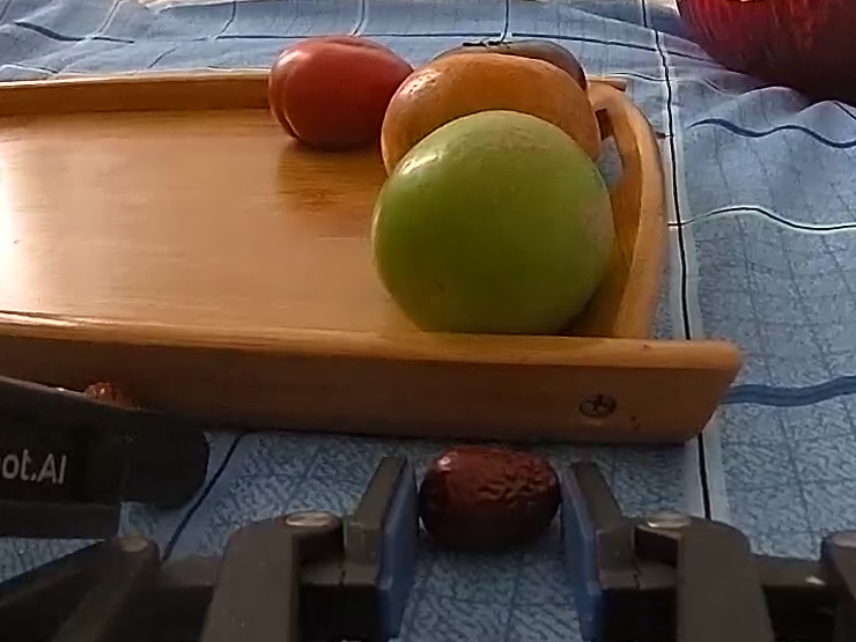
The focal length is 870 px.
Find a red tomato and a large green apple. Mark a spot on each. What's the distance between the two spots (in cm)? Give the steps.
Red tomato: at (327, 86), depth ≈ 33.9 cm
Large green apple: at (495, 221), depth ≈ 18.9 cm
Offset across the image ≈ 9.2 cm
Depth offset = 33.9 - 18.9 = 15.0 cm
Total distance = √(offset across the image² + depth offset²) = √(9.2² + 15.0²) = 17.6 cm
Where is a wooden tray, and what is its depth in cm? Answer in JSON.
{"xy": [141, 231], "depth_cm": 28.0}
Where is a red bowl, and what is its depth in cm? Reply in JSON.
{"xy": [823, 38], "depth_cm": 46.5}
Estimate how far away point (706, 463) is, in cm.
18.5
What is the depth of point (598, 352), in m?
0.184
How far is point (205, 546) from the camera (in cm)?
15.9
